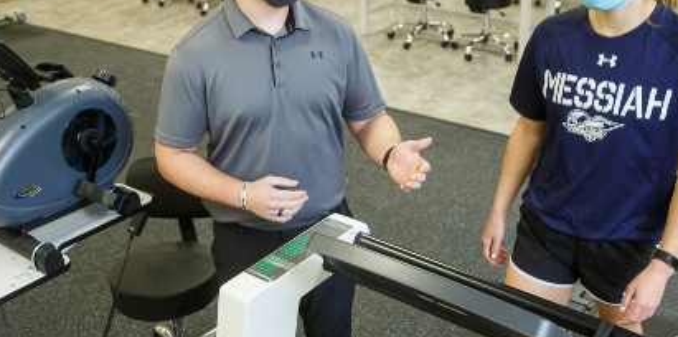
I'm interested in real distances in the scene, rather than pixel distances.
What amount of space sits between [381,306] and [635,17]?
1.70 meters

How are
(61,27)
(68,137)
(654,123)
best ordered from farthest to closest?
(61,27), (68,137), (654,123)

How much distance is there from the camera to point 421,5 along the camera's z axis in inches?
257

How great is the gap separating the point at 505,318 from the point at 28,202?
135 centimetres

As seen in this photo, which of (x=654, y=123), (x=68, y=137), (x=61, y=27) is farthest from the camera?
(x=61, y=27)

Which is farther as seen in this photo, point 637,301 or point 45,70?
point 45,70

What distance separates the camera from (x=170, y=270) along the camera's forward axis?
235cm

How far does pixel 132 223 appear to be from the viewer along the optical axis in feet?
7.35

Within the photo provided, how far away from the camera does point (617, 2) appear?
1.56 m

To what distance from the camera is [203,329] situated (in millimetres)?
2878

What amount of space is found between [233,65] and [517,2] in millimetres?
5999

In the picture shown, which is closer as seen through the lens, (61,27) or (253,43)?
(253,43)

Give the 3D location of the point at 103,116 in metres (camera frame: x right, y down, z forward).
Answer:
(-0.62, -0.14, 1.93)

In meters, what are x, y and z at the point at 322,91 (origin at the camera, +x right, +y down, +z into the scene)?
(-0.04, -0.19, 1.84)

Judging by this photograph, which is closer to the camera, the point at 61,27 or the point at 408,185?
the point at 408,185

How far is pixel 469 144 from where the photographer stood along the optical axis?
4.33 meters

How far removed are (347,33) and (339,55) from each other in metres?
0.07

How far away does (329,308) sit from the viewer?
1.96m

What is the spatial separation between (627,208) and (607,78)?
31 cm

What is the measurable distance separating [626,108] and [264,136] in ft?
2.76

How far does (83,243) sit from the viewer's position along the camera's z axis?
3517 mm

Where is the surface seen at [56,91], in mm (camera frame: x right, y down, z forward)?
(-699, -191, 1838)

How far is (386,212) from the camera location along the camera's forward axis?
3.66m
